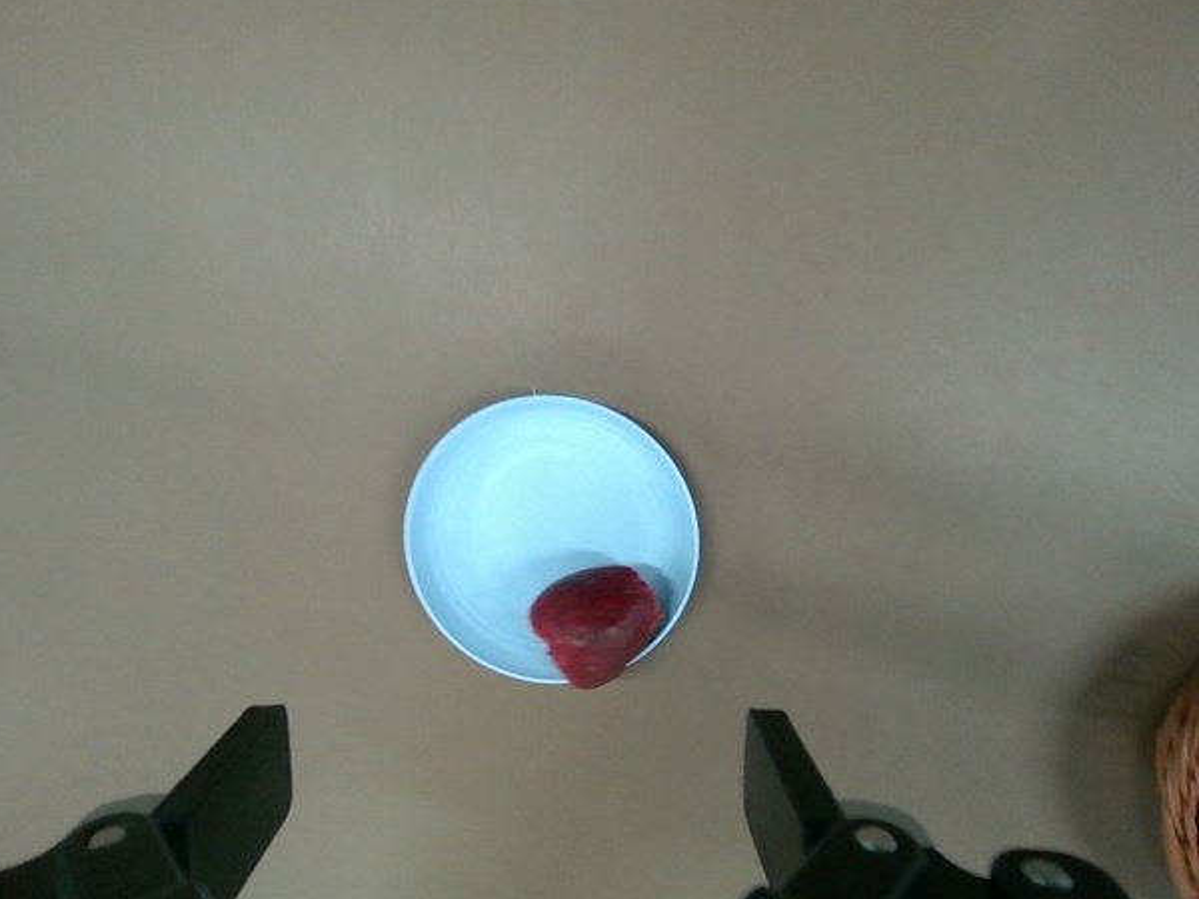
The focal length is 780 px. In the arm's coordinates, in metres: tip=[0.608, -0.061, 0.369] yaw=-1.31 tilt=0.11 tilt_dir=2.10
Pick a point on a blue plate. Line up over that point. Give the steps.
Blue plate: pixel (544, 488)
Where the gripper would land: (608, 489)
Error right in the picture ≈ -0.043 m
Error up in the picture ≈ 0.000 m
Picture right, in the arm's axes = (cos(yaw), sin(yaw)) = (cos(-1.31), sin(-1.31)) = (0.258, -0.966)
Picture up, in the arm's axes = (-sin(yaw), cos(yaw)) = (0.966, 0.258)
Move = error right × picture right + error up × picture up = -0.043 × (0.258, -0.966) + 0.000 × (0.966, 0.258) = (-0.011, 0.042) m
New position = tip + move = (0.608, -0.061) + (-0.011, 0.042) = (0.597, -0.019) m
Distance to move = √((-0.011)² + 0.042²) = 0.043 m
Already lined up (within 0.02 m)? 0.043 ≥ 0.02, so no
